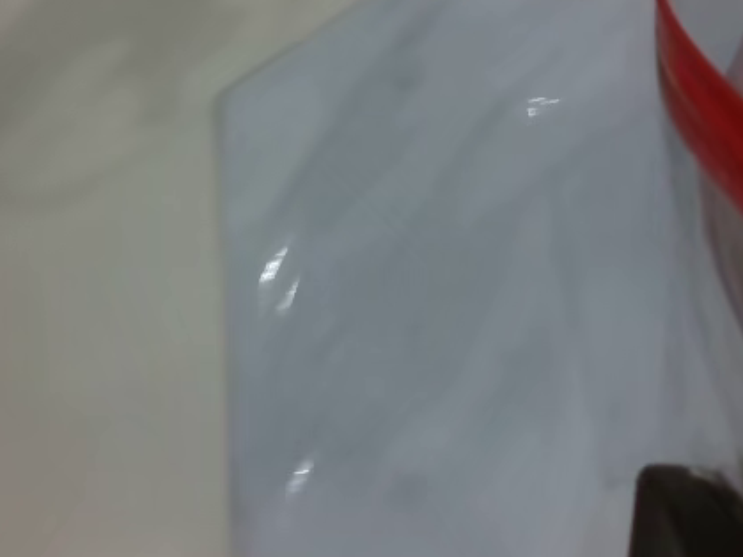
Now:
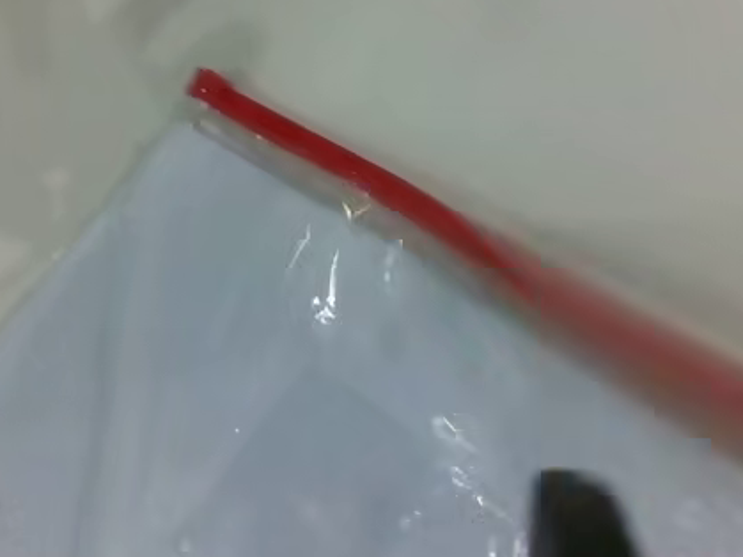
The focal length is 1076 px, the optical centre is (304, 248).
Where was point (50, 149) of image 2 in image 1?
[321, 113]
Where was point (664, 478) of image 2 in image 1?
out of view
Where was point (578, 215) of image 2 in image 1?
out of view
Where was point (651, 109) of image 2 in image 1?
out of view
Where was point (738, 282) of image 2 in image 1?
out of view
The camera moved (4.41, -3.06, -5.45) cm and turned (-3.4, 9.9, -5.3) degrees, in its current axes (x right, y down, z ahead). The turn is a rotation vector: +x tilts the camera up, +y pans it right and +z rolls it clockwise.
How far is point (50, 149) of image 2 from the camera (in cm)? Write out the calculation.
In image 1: (321, 113)
Lens distortion: small
Without the rotation = (321, 113) rotated by (3.4, -9.9, 5.3) degrees = (149, 39)
Parallax in y = 39 − 149 = -110 px
Pixels from centre = 39 − 248 = -209 px
Depth = (focal length × move down − pixels from centre × move ahead) / parallax = (1076 × (-3.06) − (-209) × (-5.45)) / (-110) = (-3292.56 − 1139.05) / (-110) = -4431.61 / (-110) = 40.3 cm
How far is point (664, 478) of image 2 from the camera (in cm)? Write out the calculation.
In image 1: out of view, so can't triangulate
Depth ≈ 24.1 cm
